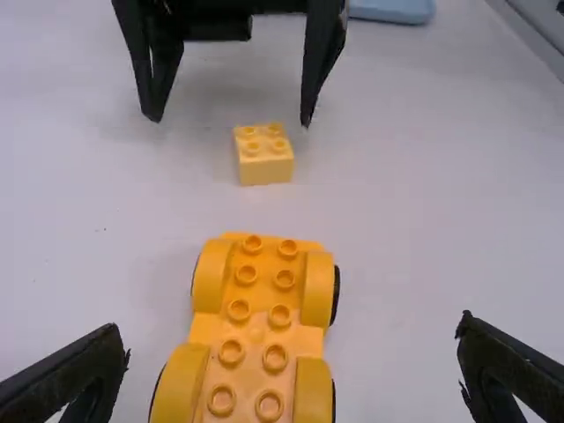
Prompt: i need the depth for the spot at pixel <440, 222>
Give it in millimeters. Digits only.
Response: 203

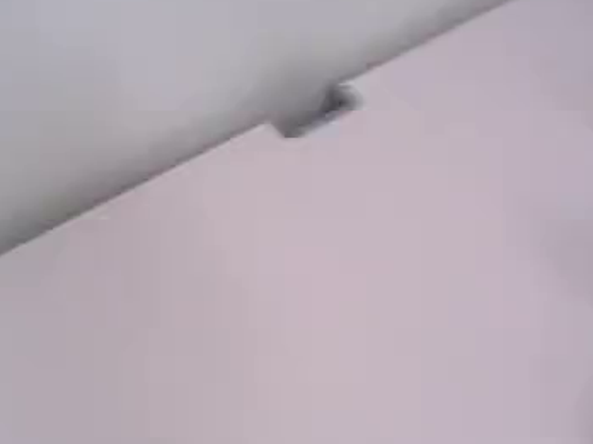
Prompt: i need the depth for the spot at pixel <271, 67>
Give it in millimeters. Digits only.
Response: 520

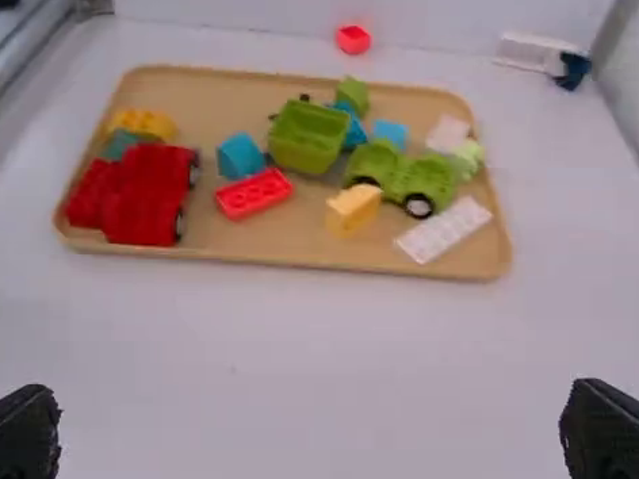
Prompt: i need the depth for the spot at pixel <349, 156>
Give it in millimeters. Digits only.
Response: 523

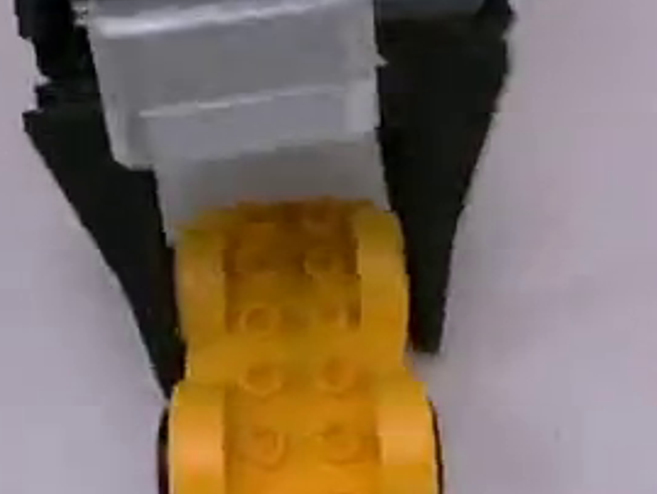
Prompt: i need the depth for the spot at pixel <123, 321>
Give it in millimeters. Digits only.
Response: 255

